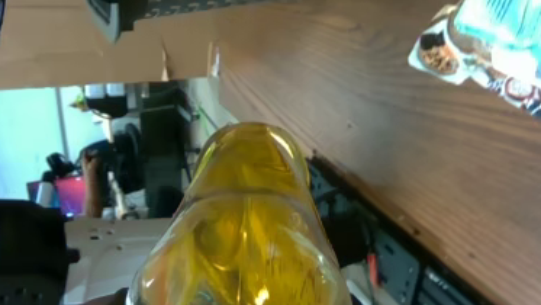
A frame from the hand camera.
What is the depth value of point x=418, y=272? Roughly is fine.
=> 493 mm
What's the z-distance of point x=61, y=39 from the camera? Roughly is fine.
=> 826 mm
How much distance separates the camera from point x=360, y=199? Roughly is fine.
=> 592 mm
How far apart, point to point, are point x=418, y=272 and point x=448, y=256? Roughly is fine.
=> 35 mm
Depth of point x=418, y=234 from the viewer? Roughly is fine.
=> 518 mm
